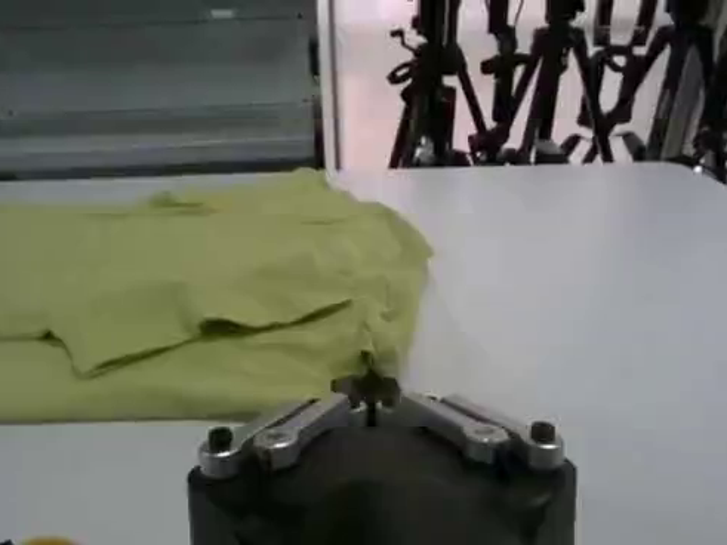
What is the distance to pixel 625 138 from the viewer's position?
1276mm

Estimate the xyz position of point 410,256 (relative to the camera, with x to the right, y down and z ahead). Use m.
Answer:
(0.032, -0.010, 0.335)

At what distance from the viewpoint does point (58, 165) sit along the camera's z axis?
0.95m

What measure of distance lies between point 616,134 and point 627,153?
0.06 m

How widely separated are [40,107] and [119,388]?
1331mm

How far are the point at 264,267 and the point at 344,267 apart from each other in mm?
55

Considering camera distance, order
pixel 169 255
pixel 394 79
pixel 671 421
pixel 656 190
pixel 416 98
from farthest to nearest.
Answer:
pixel 394 79
pixel 416 98
pixel 656 190
pixel 169 255
pixel 671 421

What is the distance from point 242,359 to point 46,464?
0.307 ft

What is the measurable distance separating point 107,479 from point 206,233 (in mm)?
233

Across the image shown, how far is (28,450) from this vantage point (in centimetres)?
19.7

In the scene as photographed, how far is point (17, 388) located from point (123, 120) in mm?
1085

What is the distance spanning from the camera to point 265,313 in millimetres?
281

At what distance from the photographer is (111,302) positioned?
0.29 meters

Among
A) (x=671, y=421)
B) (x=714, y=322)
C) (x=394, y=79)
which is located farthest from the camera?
(x=394, y=79)

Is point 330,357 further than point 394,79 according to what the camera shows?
No

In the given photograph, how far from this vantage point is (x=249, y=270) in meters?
0.33

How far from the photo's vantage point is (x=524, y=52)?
42.26 inches

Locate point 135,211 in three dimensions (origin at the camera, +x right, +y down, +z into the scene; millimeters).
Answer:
(-211, -57, 441)

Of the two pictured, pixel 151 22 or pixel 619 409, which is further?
pixel 151 22

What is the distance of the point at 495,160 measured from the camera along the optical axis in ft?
3.62

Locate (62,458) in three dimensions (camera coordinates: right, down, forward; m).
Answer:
(-0.125, 0.077, 0.194)

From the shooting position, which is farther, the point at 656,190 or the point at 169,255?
the point at 656,190

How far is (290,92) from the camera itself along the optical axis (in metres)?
1.24
